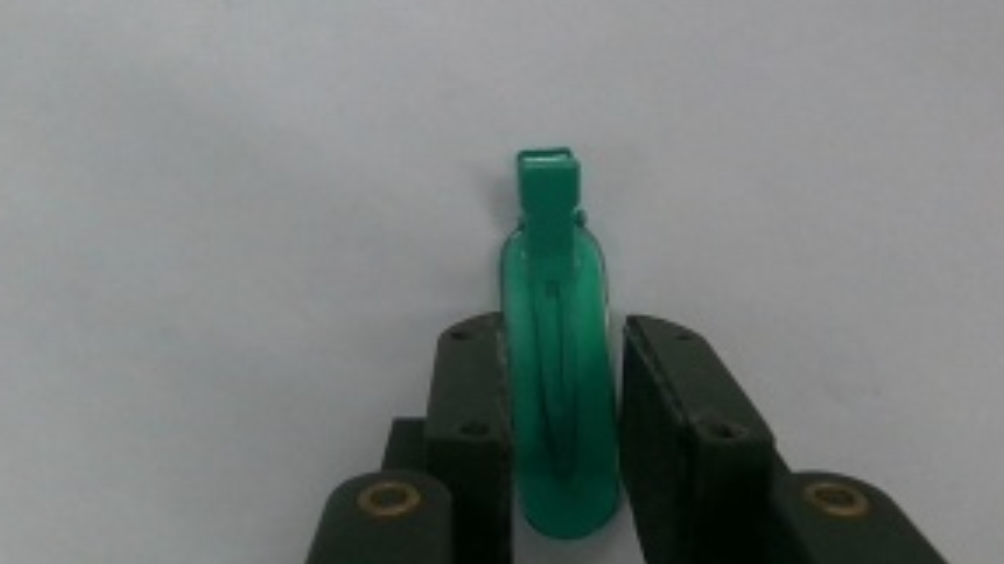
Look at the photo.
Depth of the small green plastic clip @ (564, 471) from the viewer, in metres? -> 0.09 m
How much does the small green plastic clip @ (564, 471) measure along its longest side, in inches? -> 2 in
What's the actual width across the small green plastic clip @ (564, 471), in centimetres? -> 1 cm
